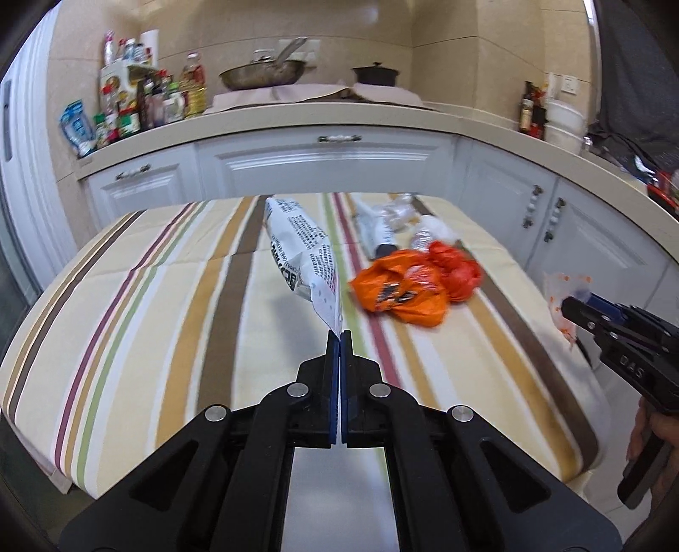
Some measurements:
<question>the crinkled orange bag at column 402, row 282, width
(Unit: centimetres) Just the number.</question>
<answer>5.8</answer>
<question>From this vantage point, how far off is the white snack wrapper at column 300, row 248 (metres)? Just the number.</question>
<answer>0.138</answer>
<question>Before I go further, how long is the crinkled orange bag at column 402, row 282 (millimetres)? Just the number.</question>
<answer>81</answer>
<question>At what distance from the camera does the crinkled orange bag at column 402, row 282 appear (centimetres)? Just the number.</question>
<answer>22.8</answer>
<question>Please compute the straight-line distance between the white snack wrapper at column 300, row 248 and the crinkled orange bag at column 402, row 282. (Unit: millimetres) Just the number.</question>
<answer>119</answer>
